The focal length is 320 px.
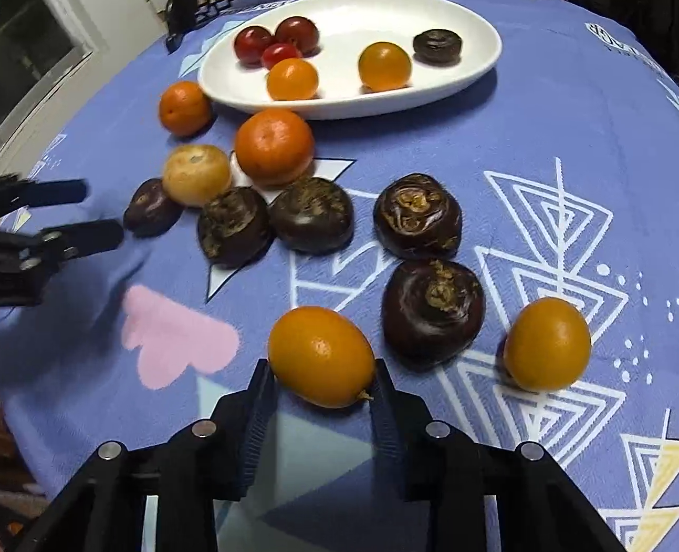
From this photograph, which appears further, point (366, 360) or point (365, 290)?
point (365, 290)

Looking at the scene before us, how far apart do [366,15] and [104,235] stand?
0.33 metres

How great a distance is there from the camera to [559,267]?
0.13 metres

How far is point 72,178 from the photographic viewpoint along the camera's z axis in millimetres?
254

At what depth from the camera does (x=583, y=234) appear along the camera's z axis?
0.14 metres

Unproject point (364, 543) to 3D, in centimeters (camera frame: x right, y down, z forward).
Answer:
(1.2, 10.4, 9.4)

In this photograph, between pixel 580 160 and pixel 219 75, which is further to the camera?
pixel 219 75

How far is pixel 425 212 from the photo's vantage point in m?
0.14

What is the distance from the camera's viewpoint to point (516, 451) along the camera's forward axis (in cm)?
6.5

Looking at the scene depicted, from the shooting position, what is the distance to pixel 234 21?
0.37 metres

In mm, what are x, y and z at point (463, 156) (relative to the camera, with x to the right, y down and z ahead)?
(73, -70, 172)

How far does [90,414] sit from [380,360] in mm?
167

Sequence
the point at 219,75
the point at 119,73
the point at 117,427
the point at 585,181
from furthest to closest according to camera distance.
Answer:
the point at 119,73 → the point at 219,75 → the point at 585,181 → the point at 117,427

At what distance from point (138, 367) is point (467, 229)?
0.18 m

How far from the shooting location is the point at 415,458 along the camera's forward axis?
2.66 inches

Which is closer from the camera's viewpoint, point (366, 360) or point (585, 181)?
point (366, 360)

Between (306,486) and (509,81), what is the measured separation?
299 mm

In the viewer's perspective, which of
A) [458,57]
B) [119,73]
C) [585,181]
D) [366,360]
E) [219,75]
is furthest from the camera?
[119,73]

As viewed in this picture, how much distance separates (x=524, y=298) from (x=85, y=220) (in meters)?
0.32

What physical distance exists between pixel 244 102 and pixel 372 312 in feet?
0.48

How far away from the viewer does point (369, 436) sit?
0.381 ft

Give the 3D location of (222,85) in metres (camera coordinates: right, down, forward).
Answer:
(-0.095, -0.160, 0.224)

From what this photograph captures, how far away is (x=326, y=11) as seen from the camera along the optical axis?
273mm
